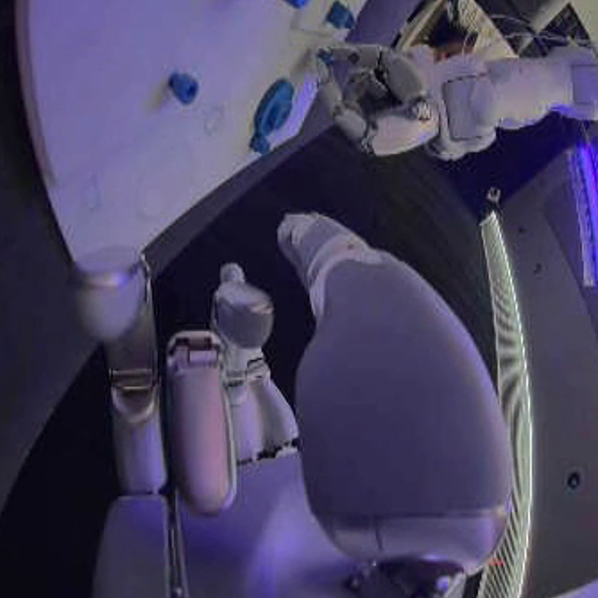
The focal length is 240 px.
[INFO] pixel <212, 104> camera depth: 163 mm
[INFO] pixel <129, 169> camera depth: 127 mm
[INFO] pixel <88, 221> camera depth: 115 mm
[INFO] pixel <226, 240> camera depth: 345 mm
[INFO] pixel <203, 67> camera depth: 126 mm
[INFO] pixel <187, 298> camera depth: 295 mm
